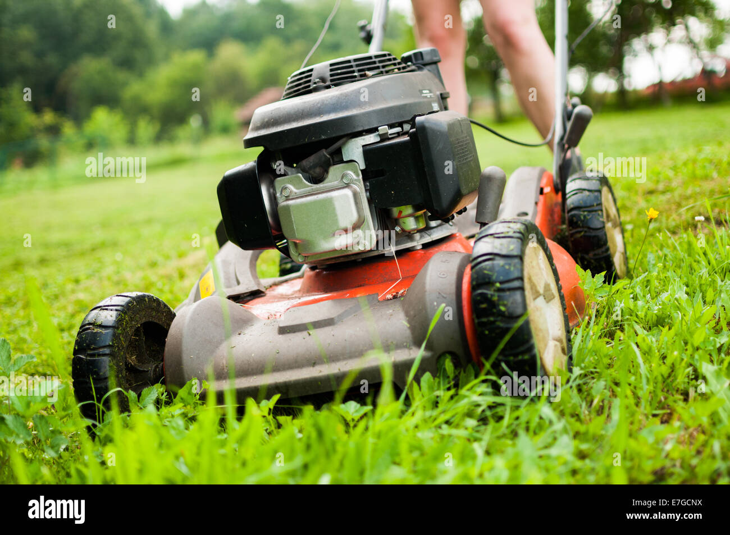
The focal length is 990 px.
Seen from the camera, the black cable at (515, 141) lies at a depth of 1.8 meters.
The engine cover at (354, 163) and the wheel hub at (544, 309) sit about 0.3 meters from each other.
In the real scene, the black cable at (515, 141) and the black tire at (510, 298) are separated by 0.7 meters, point to point.
